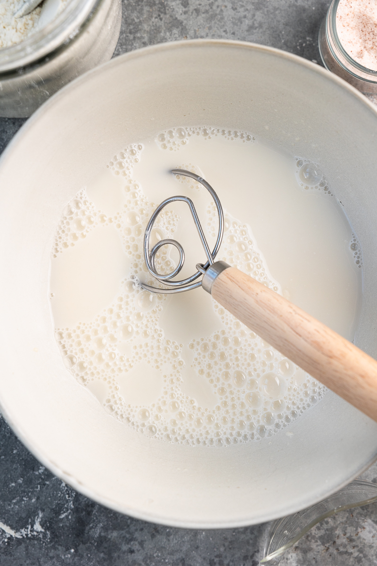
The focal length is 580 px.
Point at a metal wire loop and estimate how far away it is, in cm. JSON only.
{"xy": [181, 262], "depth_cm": 32.3}
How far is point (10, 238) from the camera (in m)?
0.32
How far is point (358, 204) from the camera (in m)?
0.35
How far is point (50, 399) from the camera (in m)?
0.33
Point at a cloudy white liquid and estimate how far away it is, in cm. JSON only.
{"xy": [190, 328], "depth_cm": 34.6}
